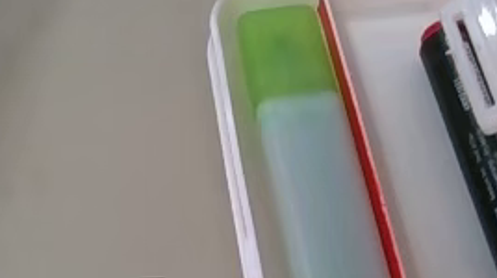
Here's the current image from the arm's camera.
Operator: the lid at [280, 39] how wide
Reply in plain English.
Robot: The lid at [280, 39] has a width of 2.8 cm.
